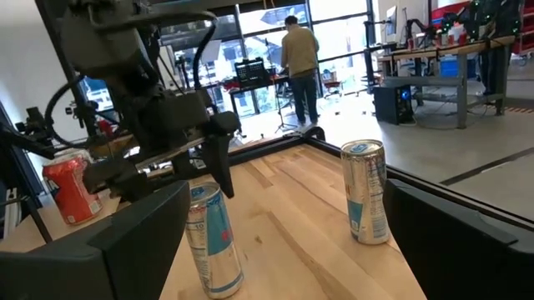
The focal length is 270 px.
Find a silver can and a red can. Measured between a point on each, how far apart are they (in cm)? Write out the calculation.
Silver can: at (362, 152), depth ~ 32.6 cm
Red can: at (78, 204), depth ~ 49.6 cm
Gap across the image ~ 47.2 cm
Depth gap = 49.6 - 32.6 = 17.0 cm
Straight-line distance = sqrt(gap across the image**2 + depth gap**2) = sqrt(47.2**2 + 17.0**2) = 50.2 cm
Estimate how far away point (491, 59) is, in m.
2.823
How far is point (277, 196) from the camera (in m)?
0.553
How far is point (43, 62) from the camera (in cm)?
312.8
